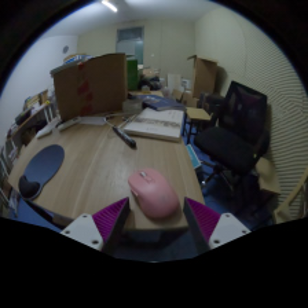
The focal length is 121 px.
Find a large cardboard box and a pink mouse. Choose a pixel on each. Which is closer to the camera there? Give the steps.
Large cardboard box: pixel (90, 83), depth ≈ 45.0 cm
Pink mouse: pixel (154, 193), depth ≈ 17.8 cm
Comparison: 17.8 < 45.0
Closer to the camera: pink mouse
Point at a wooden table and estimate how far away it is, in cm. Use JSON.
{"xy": [97, 165], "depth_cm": 27.1}
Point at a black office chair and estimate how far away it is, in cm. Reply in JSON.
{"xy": [234, 135], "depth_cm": 93.9}
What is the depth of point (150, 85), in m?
1.02
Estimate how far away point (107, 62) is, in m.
0.41
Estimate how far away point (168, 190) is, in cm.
18.6
